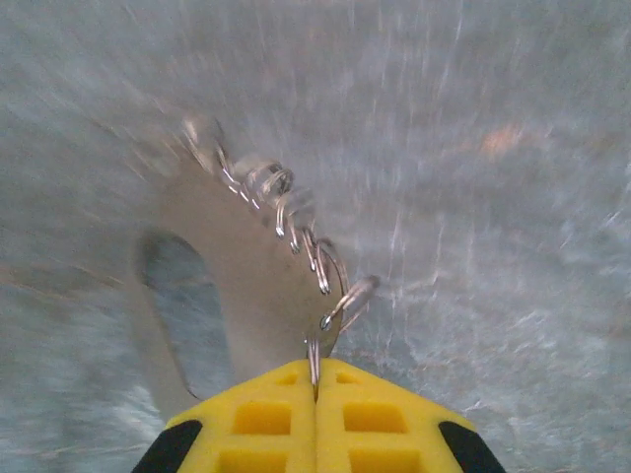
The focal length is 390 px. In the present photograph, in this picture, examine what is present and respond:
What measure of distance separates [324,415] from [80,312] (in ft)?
0.597

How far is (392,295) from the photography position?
0.182m

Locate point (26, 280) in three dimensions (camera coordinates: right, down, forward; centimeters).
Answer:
(-15.7, 2.5, 20.4)

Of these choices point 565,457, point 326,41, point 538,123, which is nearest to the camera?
point 565,457

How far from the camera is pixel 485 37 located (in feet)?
0.651

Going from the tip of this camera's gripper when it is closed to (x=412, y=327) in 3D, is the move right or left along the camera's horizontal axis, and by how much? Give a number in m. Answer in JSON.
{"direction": "right", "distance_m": 0.043}

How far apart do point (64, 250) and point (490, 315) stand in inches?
8.60

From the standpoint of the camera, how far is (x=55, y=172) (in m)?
0.213

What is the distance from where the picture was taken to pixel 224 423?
64mm

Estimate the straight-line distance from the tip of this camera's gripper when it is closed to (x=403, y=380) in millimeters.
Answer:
95

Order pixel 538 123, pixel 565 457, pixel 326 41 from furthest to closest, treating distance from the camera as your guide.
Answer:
pixel 326 41 → pixel 538 123 → pixel 565 457

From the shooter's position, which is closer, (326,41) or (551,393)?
(551,393)

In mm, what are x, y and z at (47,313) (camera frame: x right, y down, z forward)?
(-142, 42, 199)

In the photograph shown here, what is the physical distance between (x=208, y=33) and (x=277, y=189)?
0.102m

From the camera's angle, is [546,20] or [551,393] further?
[546,20]

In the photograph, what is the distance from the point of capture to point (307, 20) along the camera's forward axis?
0.694ft

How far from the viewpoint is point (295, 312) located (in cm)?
18.3

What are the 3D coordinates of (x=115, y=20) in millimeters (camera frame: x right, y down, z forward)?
(-121, -126, 226)

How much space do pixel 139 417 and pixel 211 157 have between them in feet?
0.440

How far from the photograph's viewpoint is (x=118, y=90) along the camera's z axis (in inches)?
8.56

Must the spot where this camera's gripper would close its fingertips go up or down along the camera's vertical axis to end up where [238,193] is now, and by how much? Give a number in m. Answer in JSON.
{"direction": "up", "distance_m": 0.055}

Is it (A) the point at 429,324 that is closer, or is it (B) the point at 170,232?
(A) the point at 429,324

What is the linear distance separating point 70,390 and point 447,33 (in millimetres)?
266

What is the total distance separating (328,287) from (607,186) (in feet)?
0.458

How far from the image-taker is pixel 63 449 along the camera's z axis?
187 millimetres

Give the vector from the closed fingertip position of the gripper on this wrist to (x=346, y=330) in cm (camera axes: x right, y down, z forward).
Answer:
(1.2, 1.0, 8.8)

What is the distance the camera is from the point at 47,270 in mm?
204
